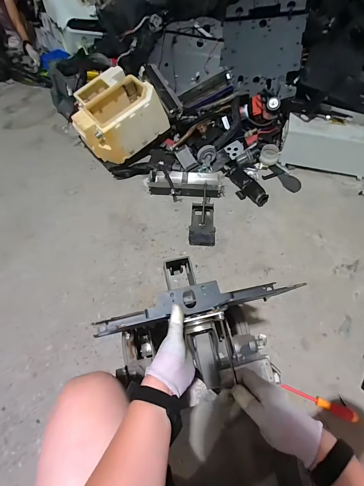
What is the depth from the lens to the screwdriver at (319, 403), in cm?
81.6
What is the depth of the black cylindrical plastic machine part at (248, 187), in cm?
132.1
